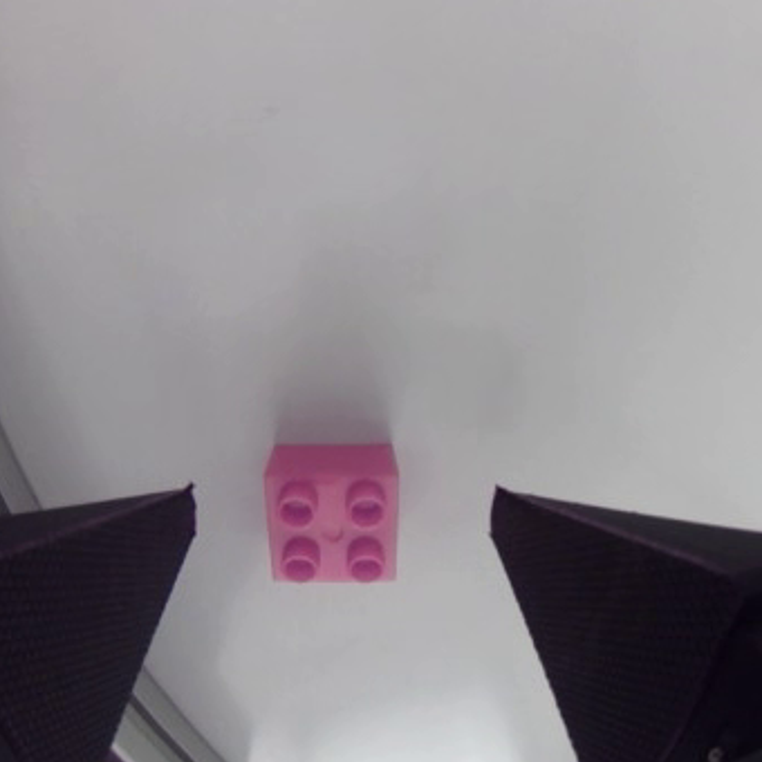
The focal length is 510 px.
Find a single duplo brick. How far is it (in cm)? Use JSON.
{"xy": [332, 514], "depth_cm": 11.6}
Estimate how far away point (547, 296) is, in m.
0.125
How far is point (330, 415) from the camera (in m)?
0.132
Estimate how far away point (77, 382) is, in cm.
13.0
